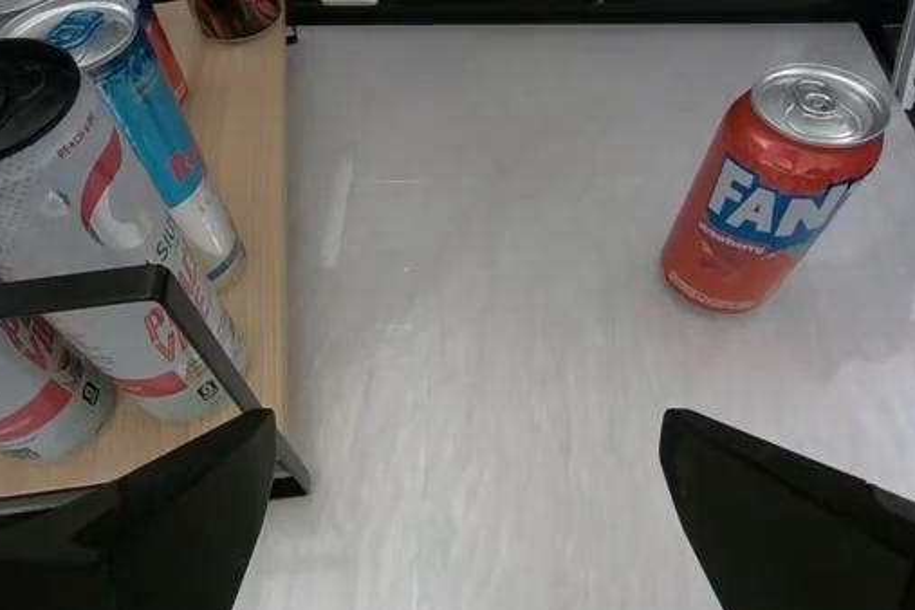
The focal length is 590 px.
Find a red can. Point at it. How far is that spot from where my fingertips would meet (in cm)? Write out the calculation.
Where the fingertips would meet: at (463, 433), depth ≈ 11.0 cm
Red can: at (794, 147), depth ≈ 24.2 cm
Ahead = object depth - fingertip depth = 24.2 - 11.0 = 13.2 cm
Right of the fingertips ≈ 15.1 cm
Down from the fingertips ≈ -9.6 cm
Total distance = √(ahead² + right² + down²) = √(13.2² + 15.1² + (-9.6)²) = 22.2 cm
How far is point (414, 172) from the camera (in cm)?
40.9
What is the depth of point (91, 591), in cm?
5.6
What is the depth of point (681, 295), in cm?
33.4
